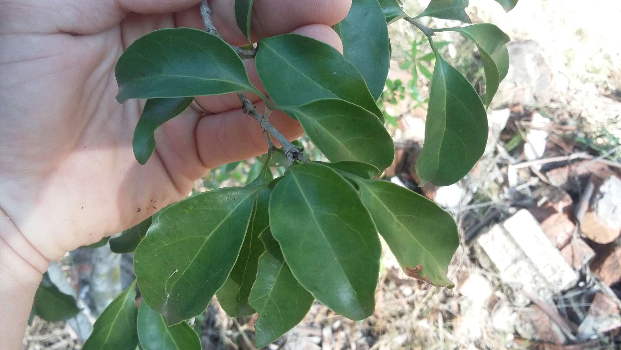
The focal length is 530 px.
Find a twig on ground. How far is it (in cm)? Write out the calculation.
Location: (552, 316)
Opposite edges: (522, 289), (576, 339)
Apparent span = sqrt((576 - 522)^2 + (339 - 289)^2) = 74 px
Real span ≈ 9.7 cm
Depth = focal length * real span / apparent span = 530 * 9.7 / 74 = 69.5 cm
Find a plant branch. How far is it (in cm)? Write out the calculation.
Location: (271, 130)
Opposite edges: (237, 93), (302, 161)
Apparent span = sqrt((302 - 237)^2 + (161 - 93)^2) = 94 px
Real span ≈ 4.8 cm
Depth = focal length * real span / apparent span = 530 * 4.8 / 94 = 27.1 cm
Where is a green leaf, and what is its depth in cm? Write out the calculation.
Location: (327, 238)
Opposite edges: (294, 167), (364, 317)
Apparent span = sqrt((364 - 294)^2 + (317 - 167)^2) = 166 px
Real span ≈ 7.3 cm
Depth = focal length * real span / apparent span = 530 * 7.3 / 166 = 23.3 cm
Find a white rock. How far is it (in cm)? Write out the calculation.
Location: (525, 258)
Opposite edges: (490, 229), (565, 289)
Apparent span = sqrt((565 - 490)^2 + (289 - 229)^2) = 96 px
Real span ≈ 12.8 cm
Depth = focal length * real span / apparent span = 530 * 12.8 / 96 = 70.7 cm
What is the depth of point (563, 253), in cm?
72.4
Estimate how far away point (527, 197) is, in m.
0.765
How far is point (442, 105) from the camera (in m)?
0.316
